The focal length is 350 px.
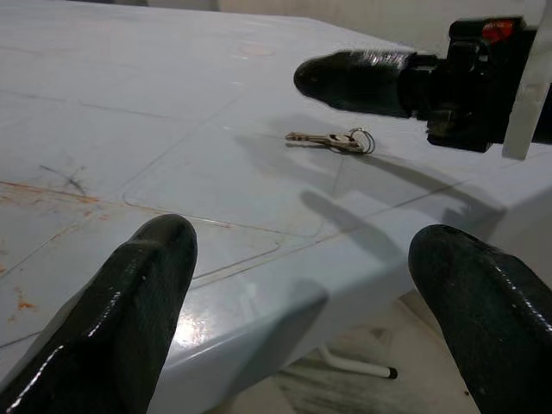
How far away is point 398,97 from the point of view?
0.603ft

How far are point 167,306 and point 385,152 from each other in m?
0.213

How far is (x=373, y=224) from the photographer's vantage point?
0.597ft

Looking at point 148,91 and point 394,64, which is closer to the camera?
point 394,64

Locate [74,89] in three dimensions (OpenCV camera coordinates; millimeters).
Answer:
(-171, -96, 285)

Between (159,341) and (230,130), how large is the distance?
0.197 meters

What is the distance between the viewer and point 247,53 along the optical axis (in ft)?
1.546

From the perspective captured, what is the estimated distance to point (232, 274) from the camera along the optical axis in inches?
5.58

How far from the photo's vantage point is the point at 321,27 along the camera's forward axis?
78.8cm

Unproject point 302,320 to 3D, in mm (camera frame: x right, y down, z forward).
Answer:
(8, 47, 142)

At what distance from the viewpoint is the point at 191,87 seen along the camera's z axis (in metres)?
0.324

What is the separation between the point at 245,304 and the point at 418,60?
14.6 cm

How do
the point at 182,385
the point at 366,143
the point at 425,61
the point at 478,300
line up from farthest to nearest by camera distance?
1. the point at 366,143
2. the point at 425,61
3. the point at 182,385
4. the point at 478,300

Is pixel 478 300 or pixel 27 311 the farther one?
pixel 27 311

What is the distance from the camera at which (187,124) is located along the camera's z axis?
0.255m

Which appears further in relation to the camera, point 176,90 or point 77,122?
point 176,90

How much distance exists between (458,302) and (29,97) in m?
0.311

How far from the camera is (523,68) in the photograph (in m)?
0.154

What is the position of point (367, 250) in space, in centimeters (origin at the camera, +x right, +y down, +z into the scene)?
(4.1, 2.1, 16.5)

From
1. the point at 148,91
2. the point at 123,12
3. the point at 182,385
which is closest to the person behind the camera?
the point at 182,385

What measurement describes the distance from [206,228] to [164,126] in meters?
0.117

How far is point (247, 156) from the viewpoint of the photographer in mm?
225

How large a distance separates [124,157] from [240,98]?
5.49 inches
